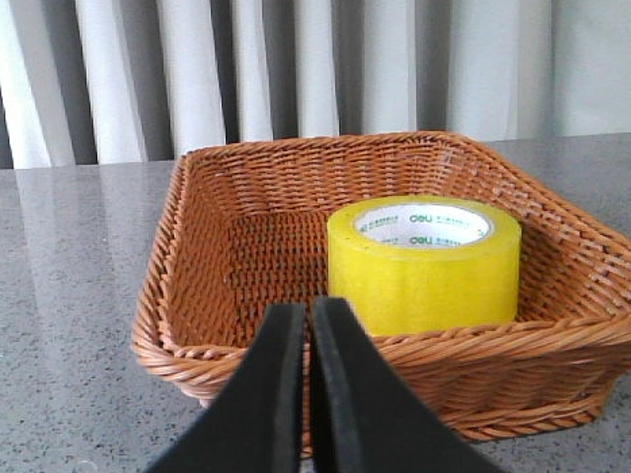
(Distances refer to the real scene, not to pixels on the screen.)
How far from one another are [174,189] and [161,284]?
0.490 ft

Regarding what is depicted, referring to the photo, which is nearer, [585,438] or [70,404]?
[585,438]

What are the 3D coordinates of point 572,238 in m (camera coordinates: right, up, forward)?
(0.144, -0.001, 0.373)

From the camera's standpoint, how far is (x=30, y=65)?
0.702m

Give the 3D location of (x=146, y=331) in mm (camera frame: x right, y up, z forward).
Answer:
(-68, -38, 272)

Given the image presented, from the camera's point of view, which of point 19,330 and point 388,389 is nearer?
point 388,389

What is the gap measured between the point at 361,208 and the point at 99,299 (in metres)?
0.184

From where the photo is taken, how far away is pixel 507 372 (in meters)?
0.276

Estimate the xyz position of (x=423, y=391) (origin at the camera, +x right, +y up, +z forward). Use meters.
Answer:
(0.044, -0.063, 0.278)

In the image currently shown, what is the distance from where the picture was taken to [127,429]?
0.321 meters

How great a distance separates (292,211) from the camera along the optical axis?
551 millimetres

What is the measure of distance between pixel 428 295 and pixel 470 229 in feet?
0.260

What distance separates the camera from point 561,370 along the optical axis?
27.9 centimetres

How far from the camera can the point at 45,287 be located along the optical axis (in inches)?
18.33

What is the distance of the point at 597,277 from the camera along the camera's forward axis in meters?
0.345

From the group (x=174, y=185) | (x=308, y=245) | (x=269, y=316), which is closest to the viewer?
(x=269, y=316)

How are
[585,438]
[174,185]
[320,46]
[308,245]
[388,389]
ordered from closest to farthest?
[388,389] < [585,438] < [174,185] < [308,245] < [320,46]

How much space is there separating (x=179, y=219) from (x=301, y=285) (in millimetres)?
91

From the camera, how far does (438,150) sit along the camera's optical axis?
55.9cm

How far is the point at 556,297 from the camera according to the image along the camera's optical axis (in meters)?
0.368

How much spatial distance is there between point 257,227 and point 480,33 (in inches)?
15.15

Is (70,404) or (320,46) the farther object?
(320,46)
